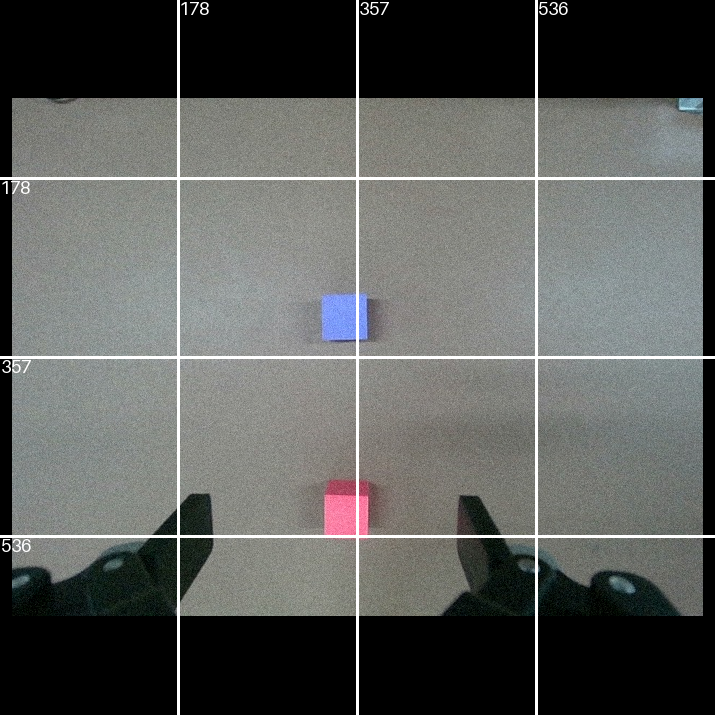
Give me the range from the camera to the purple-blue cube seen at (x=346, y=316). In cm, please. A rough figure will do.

56 cm

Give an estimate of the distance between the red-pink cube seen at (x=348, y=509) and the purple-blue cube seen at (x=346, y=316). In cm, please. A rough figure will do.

27 cm

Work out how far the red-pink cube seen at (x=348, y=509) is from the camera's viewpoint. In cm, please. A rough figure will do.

58 cm

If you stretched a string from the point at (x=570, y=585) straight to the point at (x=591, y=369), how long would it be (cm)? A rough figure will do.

59 cm

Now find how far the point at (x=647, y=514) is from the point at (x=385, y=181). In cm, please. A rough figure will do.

64 cm

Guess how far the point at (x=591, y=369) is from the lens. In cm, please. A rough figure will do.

62 cm

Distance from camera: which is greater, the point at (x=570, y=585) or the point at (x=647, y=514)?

the point at (x=647, y=514)

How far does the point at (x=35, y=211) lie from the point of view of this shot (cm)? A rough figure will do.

62 cm

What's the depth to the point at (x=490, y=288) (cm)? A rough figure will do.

61 cm

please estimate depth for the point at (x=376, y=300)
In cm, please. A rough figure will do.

62 cm

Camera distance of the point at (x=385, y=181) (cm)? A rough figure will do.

61 cm

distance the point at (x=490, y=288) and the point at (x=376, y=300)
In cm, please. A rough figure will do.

17 cm

